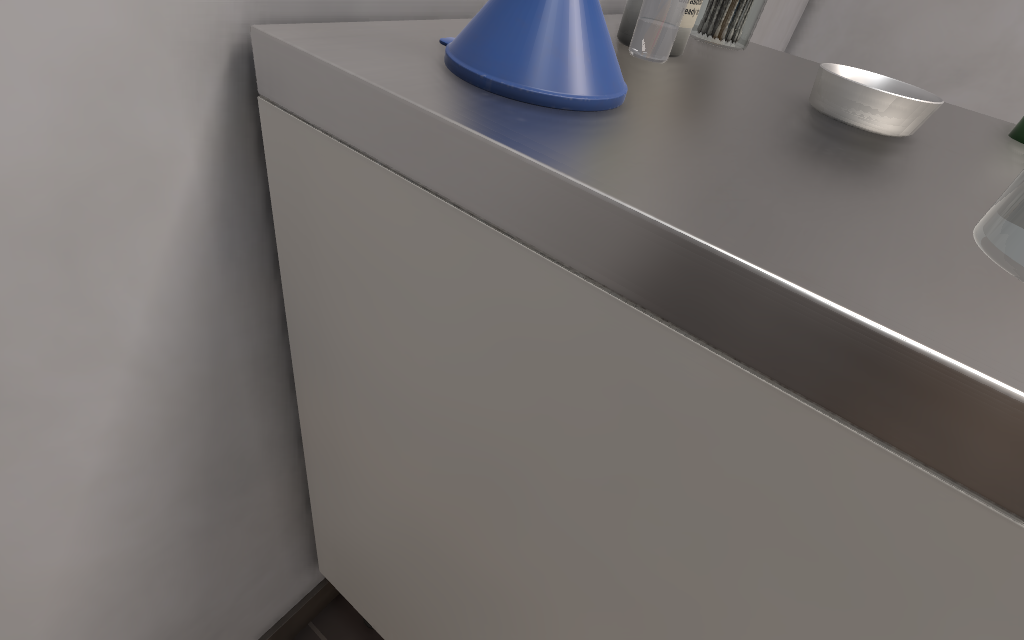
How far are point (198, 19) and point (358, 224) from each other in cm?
13.8

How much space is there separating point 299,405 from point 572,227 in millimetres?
390

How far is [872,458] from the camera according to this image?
0.183m

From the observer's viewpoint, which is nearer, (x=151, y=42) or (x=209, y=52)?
(x=151, y=42)

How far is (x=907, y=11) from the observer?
1367 mm

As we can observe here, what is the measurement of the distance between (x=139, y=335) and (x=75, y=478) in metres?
0.120

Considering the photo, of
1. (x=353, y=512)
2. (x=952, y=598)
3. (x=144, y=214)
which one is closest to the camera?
(x=952, y=598)

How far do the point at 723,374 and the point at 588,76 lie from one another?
0.177 m

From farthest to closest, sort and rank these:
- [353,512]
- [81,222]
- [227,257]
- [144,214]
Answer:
[353,512] → [227,257] → [144,214] → [81,222]

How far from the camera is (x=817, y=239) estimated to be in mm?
207

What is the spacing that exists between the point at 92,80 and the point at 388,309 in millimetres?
190

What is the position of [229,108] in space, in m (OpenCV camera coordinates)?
(-0.178, -0.133, 0.316)

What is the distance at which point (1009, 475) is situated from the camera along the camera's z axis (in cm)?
15.9

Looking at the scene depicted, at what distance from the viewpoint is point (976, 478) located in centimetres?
16.5

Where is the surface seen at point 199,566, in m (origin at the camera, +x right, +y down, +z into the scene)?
(-0.329, 0.260, 0.529)

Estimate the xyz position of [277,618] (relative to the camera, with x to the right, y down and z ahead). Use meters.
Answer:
(-0.346, 0.440, 0.741)

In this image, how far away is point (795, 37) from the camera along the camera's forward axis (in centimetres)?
153.4

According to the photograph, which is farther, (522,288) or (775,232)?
(522,288)

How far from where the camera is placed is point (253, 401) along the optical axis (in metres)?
0.468

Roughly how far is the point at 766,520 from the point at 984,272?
14.0 cm

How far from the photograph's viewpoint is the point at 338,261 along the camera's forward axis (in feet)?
1.118

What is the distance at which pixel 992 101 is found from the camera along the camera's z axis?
1.345 meters

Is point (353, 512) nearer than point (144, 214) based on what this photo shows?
No
